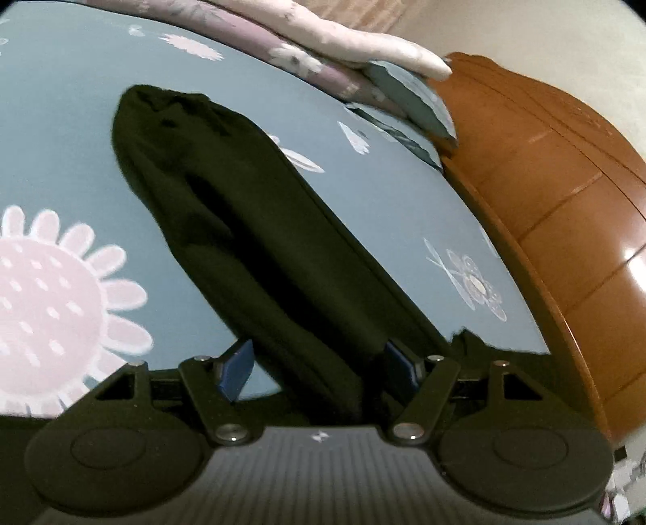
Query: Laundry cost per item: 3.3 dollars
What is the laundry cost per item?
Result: 3.3 dollars
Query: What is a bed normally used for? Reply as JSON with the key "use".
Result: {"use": "sleeping or resting"}
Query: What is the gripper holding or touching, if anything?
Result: Dark cloth, it appears
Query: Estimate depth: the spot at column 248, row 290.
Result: Approximately 17.2 cm
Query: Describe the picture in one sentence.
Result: A black gripper reaches over a bed with a blue floral sheet, where a long dark piece of cloth lies near a shiny brown wooden panel.
